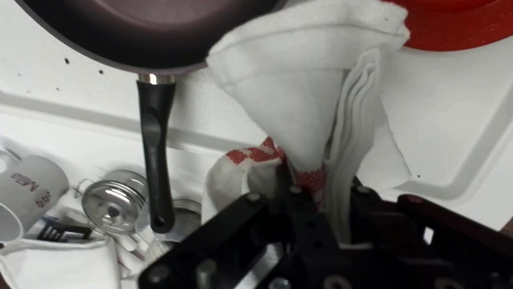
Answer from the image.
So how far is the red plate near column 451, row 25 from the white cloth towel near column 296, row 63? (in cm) 24.0 centimetres
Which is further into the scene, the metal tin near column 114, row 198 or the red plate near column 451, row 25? the metal tin
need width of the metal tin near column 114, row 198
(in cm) 8.0 centimetres
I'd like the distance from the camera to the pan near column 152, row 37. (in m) 0.318 metres
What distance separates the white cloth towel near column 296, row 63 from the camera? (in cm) 13.8 centimetres
